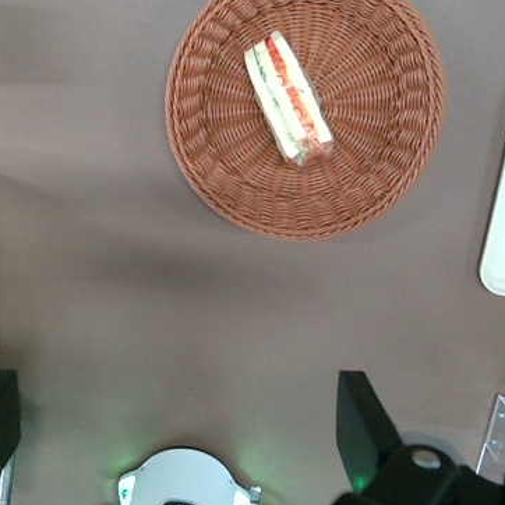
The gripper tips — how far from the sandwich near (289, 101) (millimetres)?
403mm
